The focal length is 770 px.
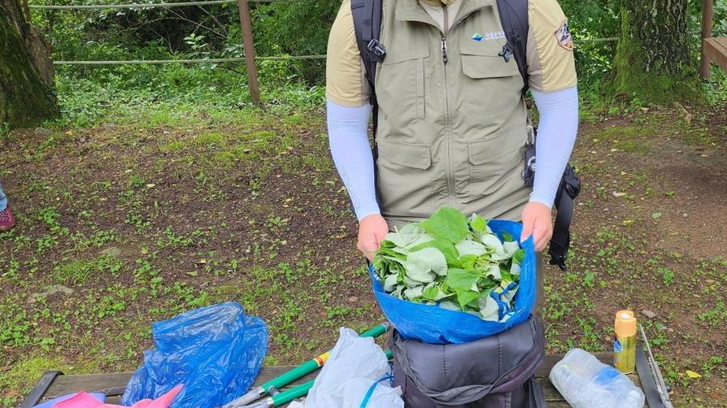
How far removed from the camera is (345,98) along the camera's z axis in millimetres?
2157

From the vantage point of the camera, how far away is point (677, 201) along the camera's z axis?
476cm

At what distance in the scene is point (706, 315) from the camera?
11.4ft

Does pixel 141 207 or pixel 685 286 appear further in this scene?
pixel 141 207

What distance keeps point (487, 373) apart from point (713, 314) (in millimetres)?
1978

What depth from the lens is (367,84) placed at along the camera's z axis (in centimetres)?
215

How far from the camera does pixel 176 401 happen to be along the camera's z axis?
247cm

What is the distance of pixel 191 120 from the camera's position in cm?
761

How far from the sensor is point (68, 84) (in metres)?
9.58

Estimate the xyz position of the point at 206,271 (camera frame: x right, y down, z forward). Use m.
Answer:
(-0.88, 0.38, 4.47)

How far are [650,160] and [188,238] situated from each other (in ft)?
10.7

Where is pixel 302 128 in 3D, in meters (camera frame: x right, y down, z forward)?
(-0.55, -0.68, 7.08)

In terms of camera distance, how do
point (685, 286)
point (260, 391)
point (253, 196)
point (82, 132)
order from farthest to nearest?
point (82, 132) → point (253, 196) → point (685, 286) → point (260, 391)

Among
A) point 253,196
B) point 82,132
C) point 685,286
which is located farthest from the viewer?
point 82,132

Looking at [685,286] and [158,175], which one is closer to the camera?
[685,286]

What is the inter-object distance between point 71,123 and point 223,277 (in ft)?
12.7

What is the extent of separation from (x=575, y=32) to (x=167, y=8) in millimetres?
7626

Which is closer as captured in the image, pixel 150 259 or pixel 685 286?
pixel 685 286

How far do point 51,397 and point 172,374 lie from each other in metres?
0.43

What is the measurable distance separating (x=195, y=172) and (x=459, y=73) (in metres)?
4.34

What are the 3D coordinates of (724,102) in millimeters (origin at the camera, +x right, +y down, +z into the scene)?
(3202, -908, 6586)

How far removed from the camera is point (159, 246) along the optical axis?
4.82 meters

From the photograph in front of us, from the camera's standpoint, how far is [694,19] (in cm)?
781
